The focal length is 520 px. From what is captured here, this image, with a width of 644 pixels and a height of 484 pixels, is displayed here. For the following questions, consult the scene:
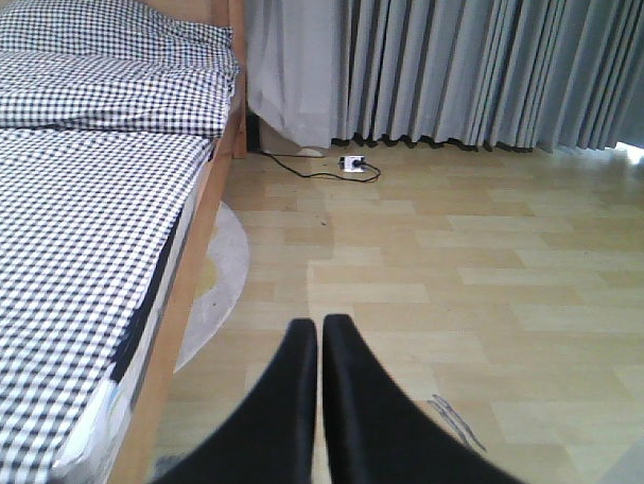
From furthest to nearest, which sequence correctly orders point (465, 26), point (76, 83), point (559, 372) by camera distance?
point (465, 26)
point (559, 372)
point (76, 83)

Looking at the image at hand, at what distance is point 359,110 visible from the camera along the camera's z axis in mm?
2408

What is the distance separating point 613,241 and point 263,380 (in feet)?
7.466

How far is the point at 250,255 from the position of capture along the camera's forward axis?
166.2 centimetres

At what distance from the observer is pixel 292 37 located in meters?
2.035

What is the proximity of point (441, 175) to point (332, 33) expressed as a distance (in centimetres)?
75.0

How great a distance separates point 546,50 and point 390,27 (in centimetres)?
86.4

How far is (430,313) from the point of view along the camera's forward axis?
4.877 feet

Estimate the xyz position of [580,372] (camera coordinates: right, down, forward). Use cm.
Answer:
(69.9, 35.1, 145.5)

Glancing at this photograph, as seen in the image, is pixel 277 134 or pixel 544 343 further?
pixel 277 134

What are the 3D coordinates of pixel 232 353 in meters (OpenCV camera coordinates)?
(-0.219, 0.275, 1.305)

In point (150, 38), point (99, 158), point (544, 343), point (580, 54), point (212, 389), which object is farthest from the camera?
point (580, 54)

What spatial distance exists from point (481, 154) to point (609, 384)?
1.339 m

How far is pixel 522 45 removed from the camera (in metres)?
2.535

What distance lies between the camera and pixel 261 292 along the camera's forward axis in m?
1.518

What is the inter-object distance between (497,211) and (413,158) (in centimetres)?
54.1

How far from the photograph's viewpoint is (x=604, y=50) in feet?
8.322

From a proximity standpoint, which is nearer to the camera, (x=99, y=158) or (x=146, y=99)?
(x=99, y=158)

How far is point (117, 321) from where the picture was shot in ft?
2.293

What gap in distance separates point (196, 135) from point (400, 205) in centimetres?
94.1

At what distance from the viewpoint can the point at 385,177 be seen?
2.225m

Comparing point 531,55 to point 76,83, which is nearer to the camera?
point 76,83

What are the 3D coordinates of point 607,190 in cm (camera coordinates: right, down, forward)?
(131.7, -23.9, 245.3)
